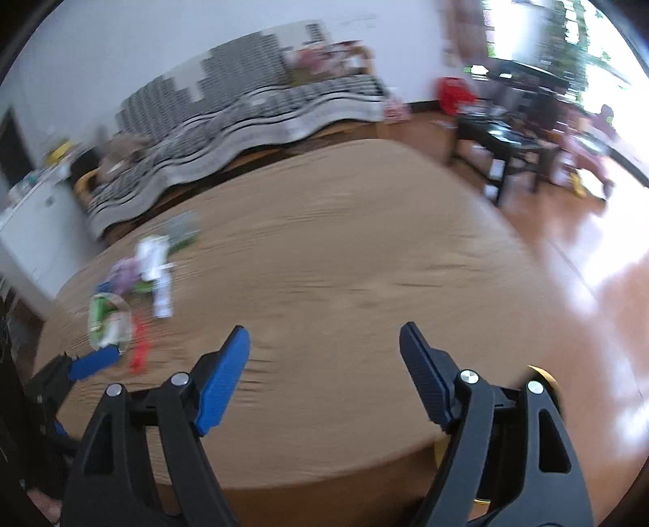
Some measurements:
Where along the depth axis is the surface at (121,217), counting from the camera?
93.7 cm
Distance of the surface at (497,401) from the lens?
6.0 cm
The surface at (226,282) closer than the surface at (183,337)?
No
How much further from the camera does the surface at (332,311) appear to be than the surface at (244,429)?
6.4 cm
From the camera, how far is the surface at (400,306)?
23.2 cm
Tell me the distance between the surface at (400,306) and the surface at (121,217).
135.2 cm
